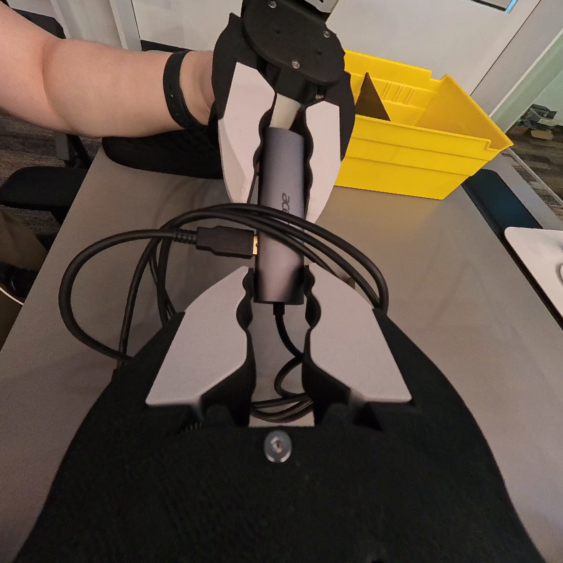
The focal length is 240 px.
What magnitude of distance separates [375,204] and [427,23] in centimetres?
300.8

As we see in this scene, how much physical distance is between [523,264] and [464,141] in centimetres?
20.5

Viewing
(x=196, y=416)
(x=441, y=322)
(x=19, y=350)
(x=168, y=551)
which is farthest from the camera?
(x=441, y=322)

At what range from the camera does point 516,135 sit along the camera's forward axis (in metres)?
2.705

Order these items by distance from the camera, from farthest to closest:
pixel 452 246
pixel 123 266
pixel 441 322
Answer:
pixel 452 246
pixel 441 322
pixel 123 266

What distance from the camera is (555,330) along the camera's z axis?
11.55 inches

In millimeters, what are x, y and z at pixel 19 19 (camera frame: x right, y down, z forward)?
(-263, -263, 237)

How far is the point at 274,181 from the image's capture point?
0.467 ft

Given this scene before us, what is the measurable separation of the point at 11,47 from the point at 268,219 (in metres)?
0.338

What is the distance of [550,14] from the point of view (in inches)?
77.53

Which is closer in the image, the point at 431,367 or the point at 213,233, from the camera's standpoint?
the point at 431,367

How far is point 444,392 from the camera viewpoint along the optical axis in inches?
2.54

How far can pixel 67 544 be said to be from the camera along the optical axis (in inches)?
1.50

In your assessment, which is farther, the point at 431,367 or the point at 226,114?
the point at 226,114

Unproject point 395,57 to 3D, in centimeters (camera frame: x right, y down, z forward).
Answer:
(109.7, -214.8, 226.9)

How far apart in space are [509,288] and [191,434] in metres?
0.420

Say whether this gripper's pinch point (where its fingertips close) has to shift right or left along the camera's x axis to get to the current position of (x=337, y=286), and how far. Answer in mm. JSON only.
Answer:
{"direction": "right", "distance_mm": 27}

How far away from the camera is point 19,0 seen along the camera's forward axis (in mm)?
1617

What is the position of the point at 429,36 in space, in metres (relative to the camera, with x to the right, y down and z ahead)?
(1.360, -2.250, 2.167)

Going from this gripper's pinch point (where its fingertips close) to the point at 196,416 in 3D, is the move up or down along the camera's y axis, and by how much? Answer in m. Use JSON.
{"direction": "down", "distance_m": 0.043}

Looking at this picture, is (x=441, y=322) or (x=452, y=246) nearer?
(x=441, y=322)

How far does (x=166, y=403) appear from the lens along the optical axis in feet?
0.204

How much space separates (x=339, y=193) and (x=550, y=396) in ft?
1.098

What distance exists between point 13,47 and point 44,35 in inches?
1.37

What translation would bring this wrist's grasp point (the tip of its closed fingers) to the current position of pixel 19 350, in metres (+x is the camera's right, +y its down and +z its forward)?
(-0.200, 0.060, 0.036)

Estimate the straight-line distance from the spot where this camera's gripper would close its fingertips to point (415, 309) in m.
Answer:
0.203

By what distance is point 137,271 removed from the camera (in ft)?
0.460
